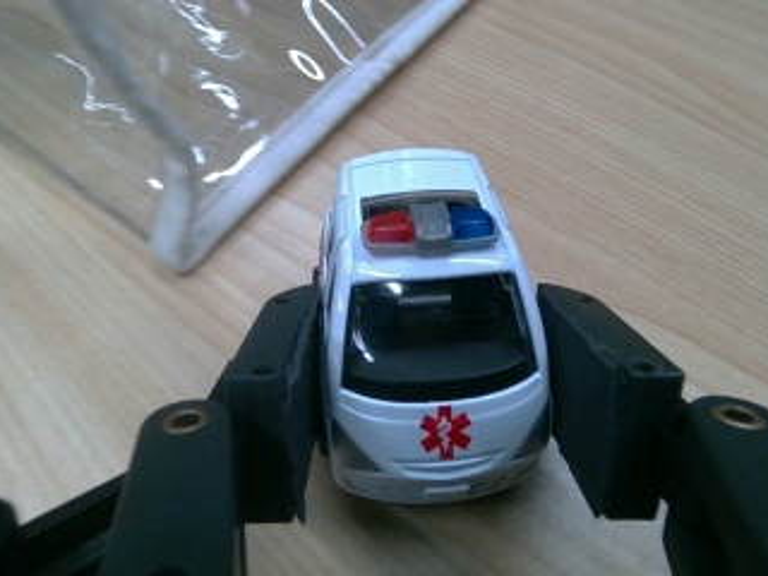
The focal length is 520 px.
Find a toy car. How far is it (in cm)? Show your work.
Pixel: (435, 342)
Edge pixels: (321, 332), (539, 318)
Span in the image = sqrt((539 - 321)^2 + (332 - 318)^2) = 218 px
Actual span ≈ 3.4 cm
Depth = focal length * actual span / span in the image = 520 * 3.4 / 218 = 8.1 cm
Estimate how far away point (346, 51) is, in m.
0.184
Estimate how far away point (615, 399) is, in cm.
6.8
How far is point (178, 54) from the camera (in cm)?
18.0
